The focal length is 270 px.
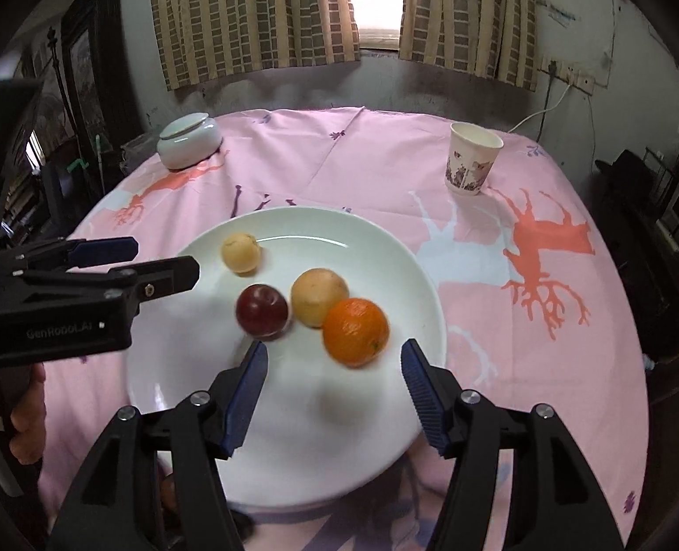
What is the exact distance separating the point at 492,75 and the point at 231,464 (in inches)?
39.60

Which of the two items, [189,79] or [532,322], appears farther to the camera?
[189,79]

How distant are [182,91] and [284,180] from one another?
1.219m

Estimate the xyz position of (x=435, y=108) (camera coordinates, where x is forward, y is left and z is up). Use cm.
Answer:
(83.0, -36.2, 63.1)

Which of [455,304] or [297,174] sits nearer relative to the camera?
[455,304]

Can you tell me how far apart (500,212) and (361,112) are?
0.374 meters

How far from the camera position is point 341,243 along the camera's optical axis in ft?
0.821

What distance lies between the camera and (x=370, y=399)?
0.561 feet

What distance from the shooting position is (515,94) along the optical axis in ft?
2.167

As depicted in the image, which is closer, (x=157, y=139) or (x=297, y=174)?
(x=297, y=174)

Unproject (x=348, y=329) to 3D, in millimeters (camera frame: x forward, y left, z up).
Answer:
(165, -6, -34)

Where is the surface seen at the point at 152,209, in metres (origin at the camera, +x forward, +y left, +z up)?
(0.351, 0.302, 0.107)

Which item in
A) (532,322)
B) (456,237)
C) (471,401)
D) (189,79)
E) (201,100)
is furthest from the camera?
(201,100)

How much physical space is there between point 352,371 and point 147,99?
1741 millimetres

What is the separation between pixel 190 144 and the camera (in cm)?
40.4

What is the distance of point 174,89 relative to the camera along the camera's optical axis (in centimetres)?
87.7

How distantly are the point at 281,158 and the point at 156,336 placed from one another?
32.7cm

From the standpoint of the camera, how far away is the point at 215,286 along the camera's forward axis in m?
0.240

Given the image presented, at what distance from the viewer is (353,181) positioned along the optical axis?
1.136 ft

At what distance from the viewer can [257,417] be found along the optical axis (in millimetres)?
166

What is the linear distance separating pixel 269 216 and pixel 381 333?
167mm

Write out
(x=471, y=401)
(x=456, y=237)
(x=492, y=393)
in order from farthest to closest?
1. (x=456, y=237)
2. (x=492, y=393)
3. (x=471, y=401)

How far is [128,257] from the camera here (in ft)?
0.521
